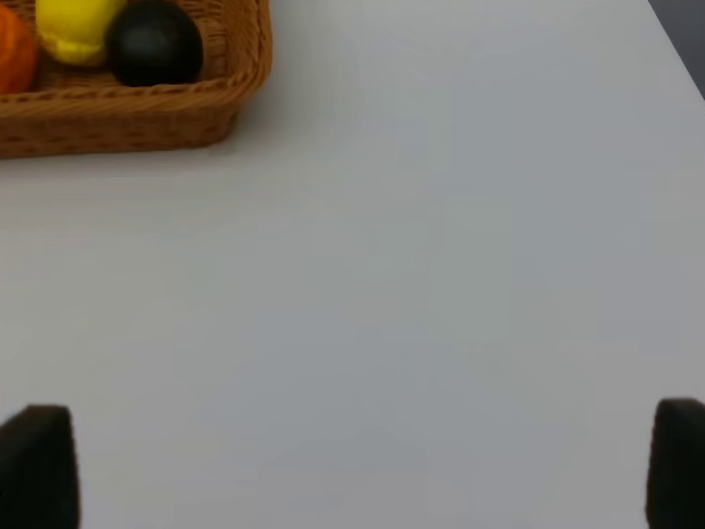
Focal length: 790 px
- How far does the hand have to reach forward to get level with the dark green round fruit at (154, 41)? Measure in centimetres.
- 42.3 centimetres ahead.
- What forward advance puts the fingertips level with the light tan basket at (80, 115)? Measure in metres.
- 0.363 metres from the fingertips.
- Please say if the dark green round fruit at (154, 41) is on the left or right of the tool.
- Left, as far as I can tell.
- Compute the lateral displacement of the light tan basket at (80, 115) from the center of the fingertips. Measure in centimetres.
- Just about 15.6 centimetres left.
